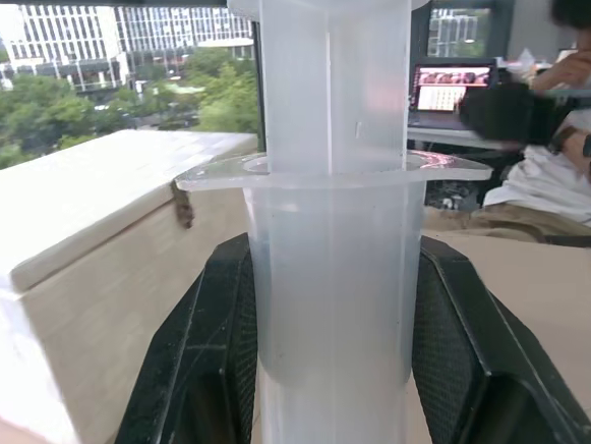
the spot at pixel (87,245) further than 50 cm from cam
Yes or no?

no

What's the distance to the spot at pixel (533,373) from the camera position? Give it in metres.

approximately 0.06 m

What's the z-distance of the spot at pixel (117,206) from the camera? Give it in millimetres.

approximately 243 mm

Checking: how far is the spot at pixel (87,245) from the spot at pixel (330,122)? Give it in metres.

approximately 0.19 m

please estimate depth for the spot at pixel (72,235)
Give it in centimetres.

approximately 21 cm

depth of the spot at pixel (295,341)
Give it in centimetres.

approximately 8 cm

